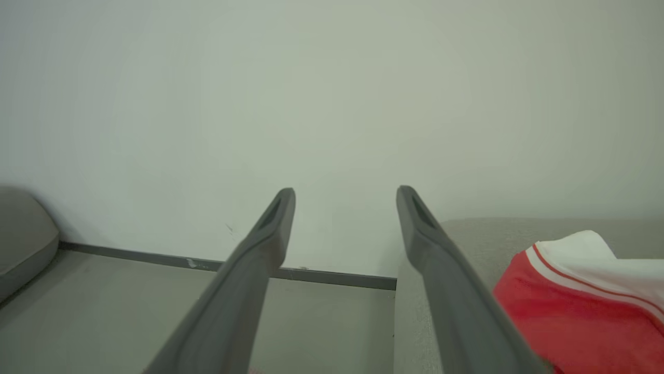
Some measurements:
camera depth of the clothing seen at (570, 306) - 7.5 inches
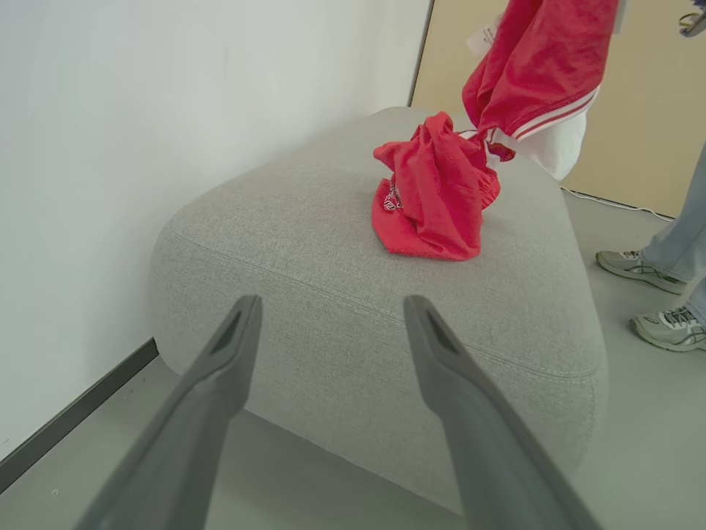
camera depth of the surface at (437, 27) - 59.0 inches
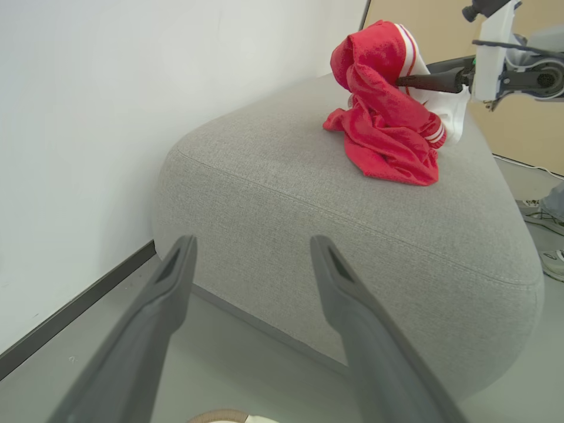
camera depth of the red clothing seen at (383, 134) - 14.6 inches
